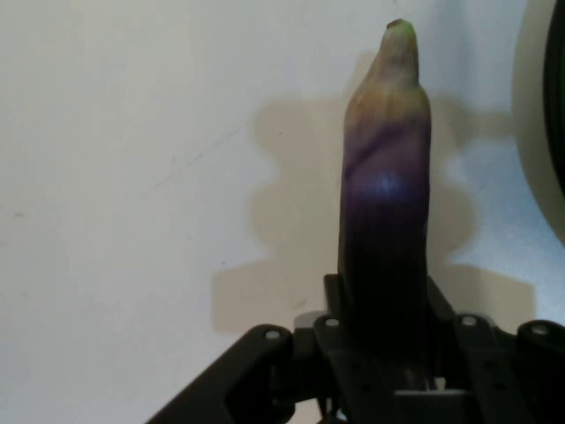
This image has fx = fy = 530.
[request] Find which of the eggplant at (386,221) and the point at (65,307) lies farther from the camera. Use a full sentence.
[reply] Comparing how far the eggplant at (386,221) and the point at (65,307) are from the camera, the farther is the point at (65,307).
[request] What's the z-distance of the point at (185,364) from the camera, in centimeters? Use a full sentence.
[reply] Along the camera's viewing axis, the point at (185,364) is 25.8 centimeters out.
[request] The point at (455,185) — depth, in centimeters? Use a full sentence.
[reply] The camera sees the point at (455,185) at a depth of 23.0 centimeters.
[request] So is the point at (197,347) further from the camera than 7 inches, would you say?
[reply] yes
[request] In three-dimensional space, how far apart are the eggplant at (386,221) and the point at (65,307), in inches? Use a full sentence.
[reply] Measured point to point, the eggplant at (386,221) and the point at (65,307) are 7.6 inches apart.
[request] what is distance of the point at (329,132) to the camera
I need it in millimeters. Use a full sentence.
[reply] In this image, the depth of the point at (329,132) is roughly 245 millimeters.
